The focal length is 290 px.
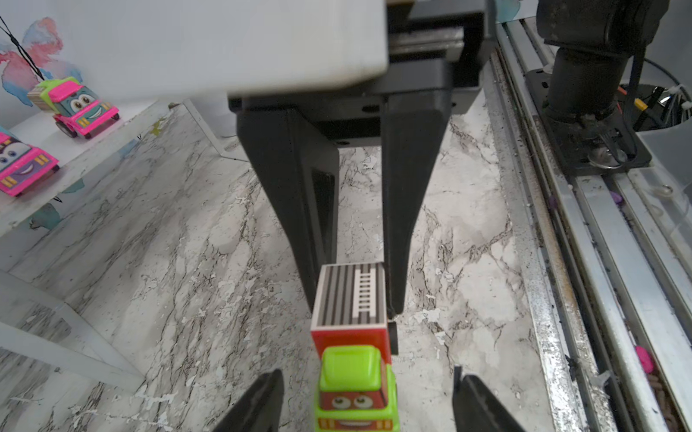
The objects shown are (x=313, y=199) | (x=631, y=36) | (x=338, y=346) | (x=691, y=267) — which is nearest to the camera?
(x=338, y=346)

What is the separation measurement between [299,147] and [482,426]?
3.73 inches

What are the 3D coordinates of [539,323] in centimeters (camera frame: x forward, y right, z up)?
(20.7, 14.5, -7.6)

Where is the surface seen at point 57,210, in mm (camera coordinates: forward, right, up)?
(525, -485, 9)

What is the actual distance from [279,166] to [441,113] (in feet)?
0.192

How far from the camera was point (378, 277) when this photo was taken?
0.354 feet

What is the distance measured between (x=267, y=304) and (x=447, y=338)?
0.169 meters

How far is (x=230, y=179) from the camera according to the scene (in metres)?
0.456

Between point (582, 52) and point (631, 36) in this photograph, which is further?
point (582, 52)

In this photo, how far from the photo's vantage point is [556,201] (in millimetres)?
269

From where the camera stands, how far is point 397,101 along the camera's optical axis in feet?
0.300

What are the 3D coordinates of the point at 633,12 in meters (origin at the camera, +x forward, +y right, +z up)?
(0.212, 0.222, 0.148)

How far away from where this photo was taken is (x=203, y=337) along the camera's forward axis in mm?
285

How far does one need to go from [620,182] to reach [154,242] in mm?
536

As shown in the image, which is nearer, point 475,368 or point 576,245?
point 475,368

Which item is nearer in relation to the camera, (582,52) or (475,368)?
(475,368)

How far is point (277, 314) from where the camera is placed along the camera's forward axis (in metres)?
0.277

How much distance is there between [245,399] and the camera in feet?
0.260

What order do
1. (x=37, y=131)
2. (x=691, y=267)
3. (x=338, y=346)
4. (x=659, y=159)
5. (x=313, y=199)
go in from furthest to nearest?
(x=37, y=131) → (x=659, y=159) → (x=691, y=267) → (x=313, y=199) → (x=338, y=346)

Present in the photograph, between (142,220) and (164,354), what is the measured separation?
0.237 m

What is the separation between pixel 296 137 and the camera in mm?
105

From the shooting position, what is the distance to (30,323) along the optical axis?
372mm

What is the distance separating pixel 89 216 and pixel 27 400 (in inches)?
11.30
